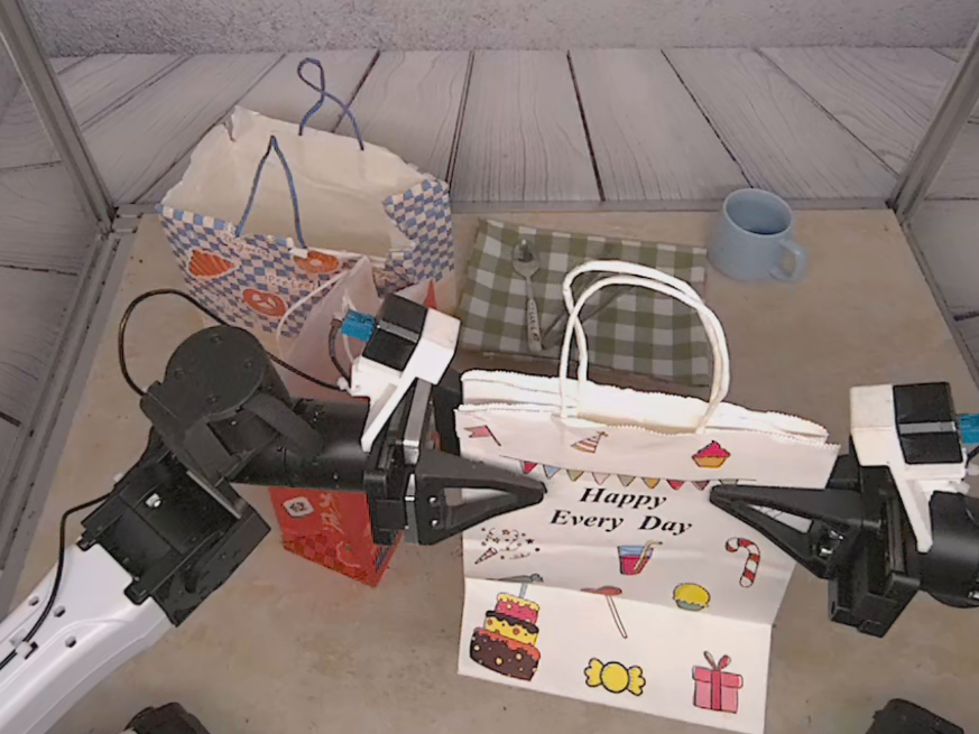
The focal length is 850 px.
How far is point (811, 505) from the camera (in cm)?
46.3
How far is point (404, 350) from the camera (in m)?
0.46
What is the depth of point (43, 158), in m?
1.13
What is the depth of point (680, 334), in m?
1.08
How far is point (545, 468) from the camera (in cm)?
51.2
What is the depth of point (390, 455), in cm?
49.5
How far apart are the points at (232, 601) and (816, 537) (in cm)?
61.5
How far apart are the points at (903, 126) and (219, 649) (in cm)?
108.3
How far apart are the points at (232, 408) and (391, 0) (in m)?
0.70
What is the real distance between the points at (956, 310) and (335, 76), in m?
0.90
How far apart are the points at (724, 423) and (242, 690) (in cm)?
60.3
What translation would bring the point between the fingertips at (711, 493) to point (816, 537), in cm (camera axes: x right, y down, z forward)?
5.4, 2.0, -2.0
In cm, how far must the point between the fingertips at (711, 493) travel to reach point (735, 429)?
6.4
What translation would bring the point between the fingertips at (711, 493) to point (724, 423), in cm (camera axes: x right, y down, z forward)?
-0.6, -5.0, -4.3
